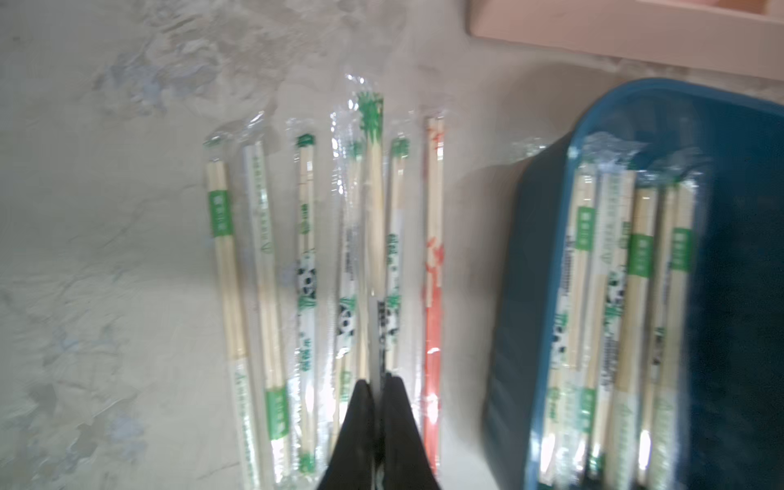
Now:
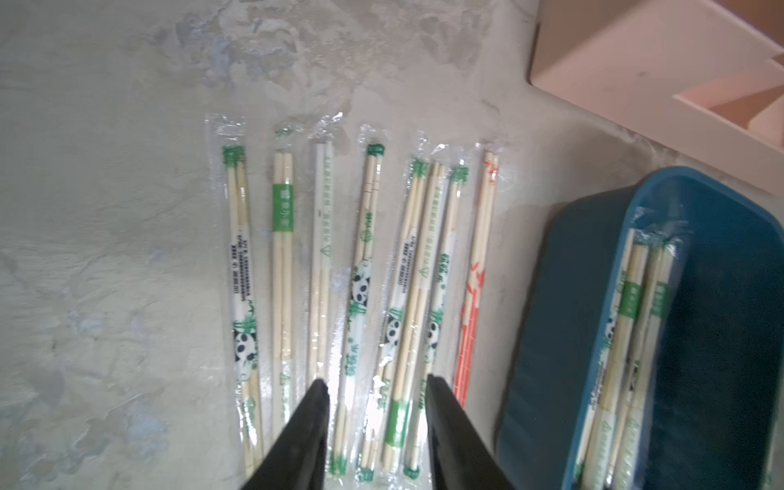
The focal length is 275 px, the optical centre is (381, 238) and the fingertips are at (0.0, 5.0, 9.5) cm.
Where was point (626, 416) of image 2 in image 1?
[653, 396]
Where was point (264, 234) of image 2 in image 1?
[209, 242]
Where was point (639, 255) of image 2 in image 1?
[645, 201]
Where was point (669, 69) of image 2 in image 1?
out of view
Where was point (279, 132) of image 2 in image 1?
[208, 142]
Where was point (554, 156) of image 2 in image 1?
[513, 106]
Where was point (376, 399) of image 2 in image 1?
[338, 393]
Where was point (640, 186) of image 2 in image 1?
[586, 117]
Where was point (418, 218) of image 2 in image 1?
[359, 202]
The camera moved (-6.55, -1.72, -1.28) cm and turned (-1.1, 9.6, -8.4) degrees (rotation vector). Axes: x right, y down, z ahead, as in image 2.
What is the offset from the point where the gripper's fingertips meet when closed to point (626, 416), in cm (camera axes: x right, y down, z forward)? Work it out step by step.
Match in image 1: (653, 396)
Lens distortion: small
Corrected for the turn = (653, 396) rotated by (1.1, -9.6, 8.4) degrees = (551, 400)
Parallax in x = 551 - 626 = -75 px
Pixels from centre = 551 - 381 = 170 px
Depth = (focal length * move right - pixels from centre * move ahead) / parallax = (275 * (-6.55) - 170 * (-1.28)) / (-75) = (-1801.25 - (-217.6)) / (-75) = -1583.65 / (-75) = 21.1 cm
Right of the camera ≈ 18.9 cm
Down from the camera ≈ 12.9 cm
Offset = (right, down, depth) - fingertips = (18.9, 12.9, 21.1) - (0.0, 5.0, 9.5) = (18.9, 7.9, 11.6) cm
Would closing now pinch that exact spot? no
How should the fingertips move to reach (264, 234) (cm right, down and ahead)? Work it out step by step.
Match in image 1: (209, 242)
Lens distortion: small
Corrected for the turn = (209, 242) rotated by (1.1, -9.6, 8.4) degrees = (139, 205)
Parallax in x = 139 - 264 = -125 px
Pixels from centre = 139 - 381 = -242 px
Depth = (focal length * move right - pixels from centre * move ahead) / parallax = (275 * (-6.55) - (-242) * (-1.28)) / (-125) = (-1801.25 - 309.76) / (-125) = -2111.01 / (-125) = 16.9 cm
Right of the camera = (x - centre x) * depth / focal length = (264 - 381) * 16.9 / 275 = -7.2 cm
Down from the camera = (y - centre y) * depth / focal length = (234 - 238) * 16.9 / 275 = -0.2 cm
Offset = (right, down, depth) - fingertips = (-7.2, -0.2, 16.9) - (0.0, 5.0, 9.5) = (-7.2, -5.2, 7.4) cm
Would closing now pinch that exact spot? no
